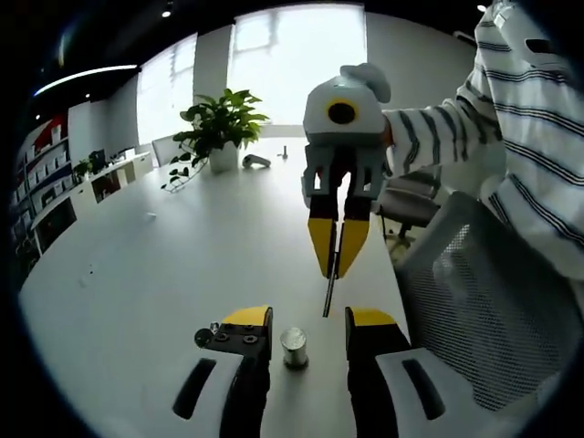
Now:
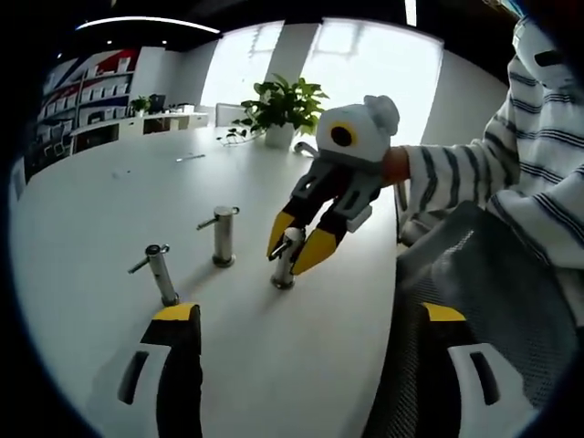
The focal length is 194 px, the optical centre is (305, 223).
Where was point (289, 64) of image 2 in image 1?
[213, 75]
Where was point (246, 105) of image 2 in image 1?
[179, 138]
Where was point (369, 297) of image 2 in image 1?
hidden
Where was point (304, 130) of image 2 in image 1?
[246, 141]
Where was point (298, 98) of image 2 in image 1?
[230, 110]
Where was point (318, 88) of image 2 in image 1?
[248, 94]
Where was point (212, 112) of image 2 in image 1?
[152, 151]
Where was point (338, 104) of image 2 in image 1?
[273, 98]
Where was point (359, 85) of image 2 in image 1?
[287, 73]
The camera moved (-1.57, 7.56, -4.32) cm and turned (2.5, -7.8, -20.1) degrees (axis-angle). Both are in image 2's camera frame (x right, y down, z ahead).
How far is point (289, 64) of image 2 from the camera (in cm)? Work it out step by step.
Match in image 1: (213, 75)
Lens distortion: too large to triangulate
Estimated depth ~ 206.1 cm
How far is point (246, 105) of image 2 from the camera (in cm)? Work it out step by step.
Match in image 1: (179, 138)
Lens distortion: too large to triangulate
Estimated depth ~ 71.4 cm
